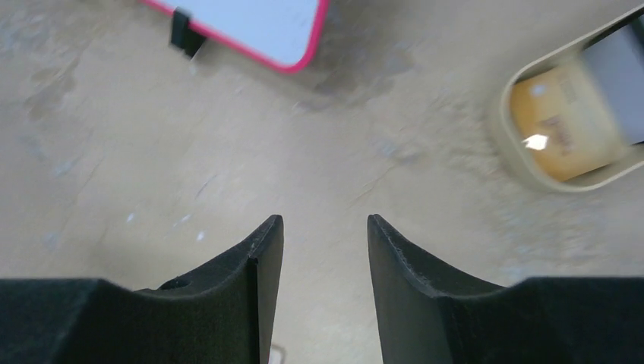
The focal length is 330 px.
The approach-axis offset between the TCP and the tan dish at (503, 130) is twelve centimetres.
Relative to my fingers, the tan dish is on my right.
